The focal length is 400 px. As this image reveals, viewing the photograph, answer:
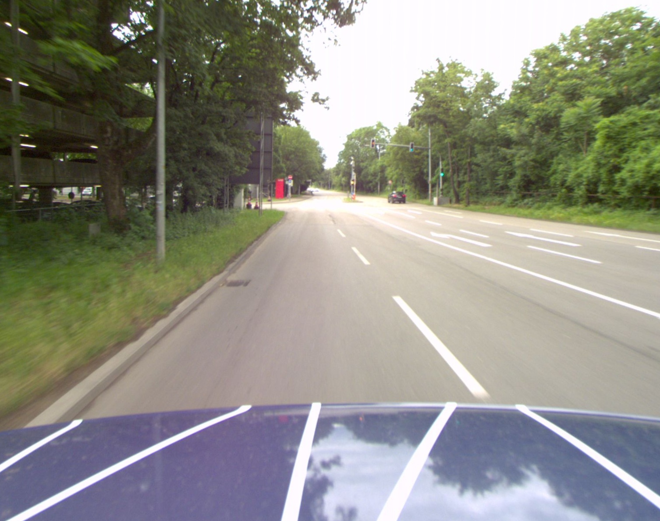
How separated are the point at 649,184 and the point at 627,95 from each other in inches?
535

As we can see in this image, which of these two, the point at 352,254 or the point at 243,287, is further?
the point at 352,254

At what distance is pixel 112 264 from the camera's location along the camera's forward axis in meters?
8.59

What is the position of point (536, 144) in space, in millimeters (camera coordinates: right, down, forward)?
(13846, -7875, 26439)

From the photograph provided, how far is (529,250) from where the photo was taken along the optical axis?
10.9 metres

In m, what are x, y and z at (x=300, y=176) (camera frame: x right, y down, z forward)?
(-5.61, -16.19, 74.71)

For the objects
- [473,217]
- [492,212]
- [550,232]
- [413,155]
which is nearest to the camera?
[550,232]

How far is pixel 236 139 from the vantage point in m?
18.3

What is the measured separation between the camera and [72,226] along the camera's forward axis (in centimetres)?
1880

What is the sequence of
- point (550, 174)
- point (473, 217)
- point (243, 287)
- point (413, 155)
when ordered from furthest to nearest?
point (413, 155) > point (550, 174) > point (473, 217) > point (243, 287)

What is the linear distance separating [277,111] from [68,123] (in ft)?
42.1

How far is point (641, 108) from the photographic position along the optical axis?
1923cm

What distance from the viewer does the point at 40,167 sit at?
18827 millimetres

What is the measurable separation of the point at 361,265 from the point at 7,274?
718 cm

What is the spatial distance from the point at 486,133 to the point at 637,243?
86.3 feet

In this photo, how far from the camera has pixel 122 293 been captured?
241 inches

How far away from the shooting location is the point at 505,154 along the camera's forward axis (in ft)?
108

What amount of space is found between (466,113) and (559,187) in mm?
14469

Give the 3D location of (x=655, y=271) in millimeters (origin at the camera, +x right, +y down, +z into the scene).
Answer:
(6250, 171, 7992)

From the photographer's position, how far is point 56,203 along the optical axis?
2052 centimetres

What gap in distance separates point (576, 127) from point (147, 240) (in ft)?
80.4

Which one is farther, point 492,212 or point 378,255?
point 492,212

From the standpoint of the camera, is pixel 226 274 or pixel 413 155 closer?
pixel 226 274
